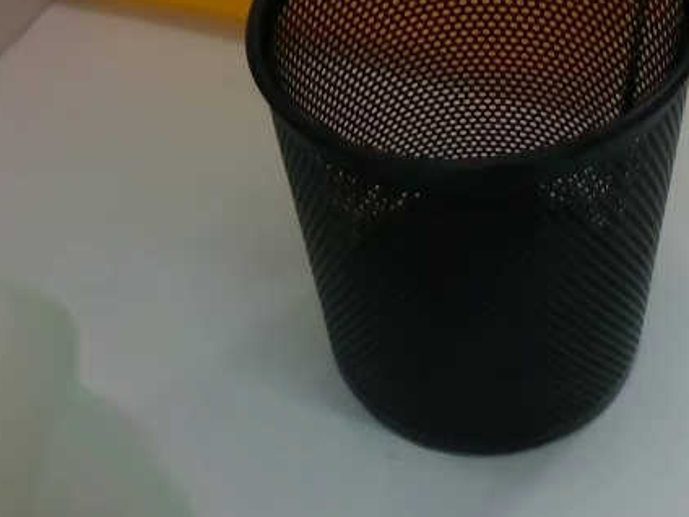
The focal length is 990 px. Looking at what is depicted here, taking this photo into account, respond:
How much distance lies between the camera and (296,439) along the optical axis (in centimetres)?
24.8

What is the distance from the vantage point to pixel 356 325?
8.44 inches

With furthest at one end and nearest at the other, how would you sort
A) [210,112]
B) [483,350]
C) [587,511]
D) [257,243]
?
[210,112] → [257,243] → [587,511] → [483,350]

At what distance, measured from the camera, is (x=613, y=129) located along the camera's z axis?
159mm

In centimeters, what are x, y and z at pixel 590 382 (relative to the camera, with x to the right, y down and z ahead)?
(5.5, 2.8, 22.5)

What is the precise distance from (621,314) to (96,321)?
14.5 centimetres

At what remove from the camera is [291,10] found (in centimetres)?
20.1

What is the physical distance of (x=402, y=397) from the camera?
0.227 metres

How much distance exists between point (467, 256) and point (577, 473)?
0.082 metres

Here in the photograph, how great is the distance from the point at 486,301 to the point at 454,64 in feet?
0.238

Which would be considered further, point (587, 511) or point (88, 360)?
point (88, 360)

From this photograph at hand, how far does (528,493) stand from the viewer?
232 millimetres

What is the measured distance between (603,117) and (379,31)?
0.056 meters

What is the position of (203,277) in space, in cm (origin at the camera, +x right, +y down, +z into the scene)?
(-4.0, 0.5, 28.3)

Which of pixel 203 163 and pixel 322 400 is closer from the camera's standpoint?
pixel 322 400

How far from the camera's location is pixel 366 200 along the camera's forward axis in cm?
17.3

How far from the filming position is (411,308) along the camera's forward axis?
19.5cm

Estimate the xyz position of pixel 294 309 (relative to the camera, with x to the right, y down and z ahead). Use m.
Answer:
(-0.014, 0.014, 0.272)

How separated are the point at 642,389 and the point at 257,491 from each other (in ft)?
0.318

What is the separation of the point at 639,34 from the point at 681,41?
1.06 inches

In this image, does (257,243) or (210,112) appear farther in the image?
(210,112)

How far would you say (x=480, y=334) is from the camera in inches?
7.76

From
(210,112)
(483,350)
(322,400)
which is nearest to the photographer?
(483,350)
